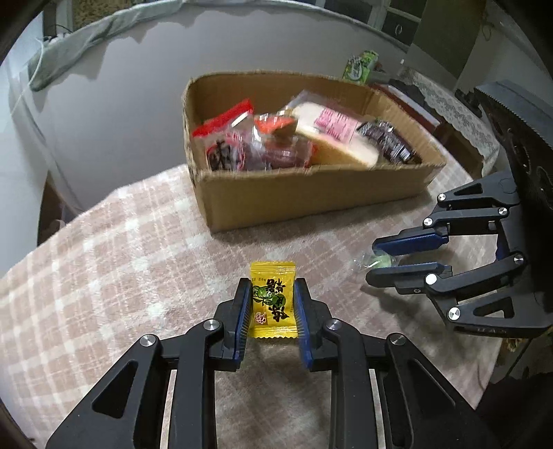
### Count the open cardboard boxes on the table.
There is one open cardboard box on the table.

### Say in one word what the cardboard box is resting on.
Tablecloth

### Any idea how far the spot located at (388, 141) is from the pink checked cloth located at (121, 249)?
26.0 cm

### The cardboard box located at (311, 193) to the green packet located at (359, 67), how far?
83.7 cm

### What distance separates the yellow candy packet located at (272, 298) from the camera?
11.7 cm

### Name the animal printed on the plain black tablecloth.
The tablecloth is pale and checked, with no animal.

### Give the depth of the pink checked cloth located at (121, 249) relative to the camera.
13.7 cm

